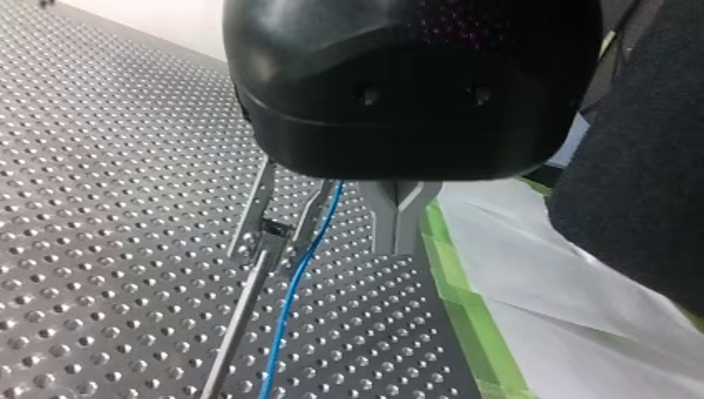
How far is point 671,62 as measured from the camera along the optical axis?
725 mm

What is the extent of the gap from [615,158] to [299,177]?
51.8 cm

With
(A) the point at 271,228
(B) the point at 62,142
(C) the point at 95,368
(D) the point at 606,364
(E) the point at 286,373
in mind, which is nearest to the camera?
(A) the point at 271,228

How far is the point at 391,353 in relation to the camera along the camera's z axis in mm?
372

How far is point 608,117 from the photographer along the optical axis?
32.08 inches

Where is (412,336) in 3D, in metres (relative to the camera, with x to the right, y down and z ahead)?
(0.043, 0.096, 0.399)

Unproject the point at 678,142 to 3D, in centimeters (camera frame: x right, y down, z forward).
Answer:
(44.8, -10.2, 70.8)

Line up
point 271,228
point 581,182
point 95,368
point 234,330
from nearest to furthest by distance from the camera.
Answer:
point 271,228 < point 234,330 < point 95,368 < point 581,182

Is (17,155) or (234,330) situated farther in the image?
(17,155)

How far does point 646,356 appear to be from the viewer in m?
0.542

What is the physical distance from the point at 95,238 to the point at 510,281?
0.410 m

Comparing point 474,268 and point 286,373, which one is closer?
point 286,373

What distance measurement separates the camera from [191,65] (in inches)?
28.55

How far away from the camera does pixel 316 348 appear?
34.5cm

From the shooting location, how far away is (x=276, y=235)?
22.0 centimetres

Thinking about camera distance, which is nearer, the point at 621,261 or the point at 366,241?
the point at 366,241

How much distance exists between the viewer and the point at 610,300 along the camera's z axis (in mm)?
635

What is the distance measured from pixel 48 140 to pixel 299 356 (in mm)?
288

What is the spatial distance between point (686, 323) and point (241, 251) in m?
0.674

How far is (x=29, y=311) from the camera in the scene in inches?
11.09

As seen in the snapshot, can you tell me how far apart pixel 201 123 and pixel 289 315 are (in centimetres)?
30.3

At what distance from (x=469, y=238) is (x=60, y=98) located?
46.3cm

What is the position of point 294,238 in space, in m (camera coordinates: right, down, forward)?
(-0.028, 0.010, 0.221)
